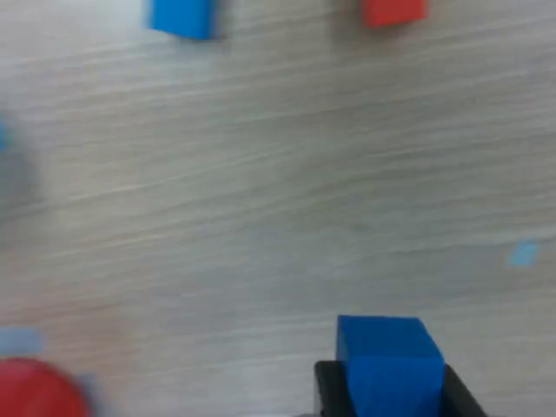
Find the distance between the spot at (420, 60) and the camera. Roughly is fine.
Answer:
10 in
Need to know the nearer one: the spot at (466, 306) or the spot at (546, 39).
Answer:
the spot at (546, 39)
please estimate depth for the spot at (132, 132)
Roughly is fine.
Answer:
11 in
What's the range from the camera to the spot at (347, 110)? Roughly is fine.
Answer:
11 in
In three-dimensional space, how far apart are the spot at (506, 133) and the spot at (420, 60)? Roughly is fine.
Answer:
2 in
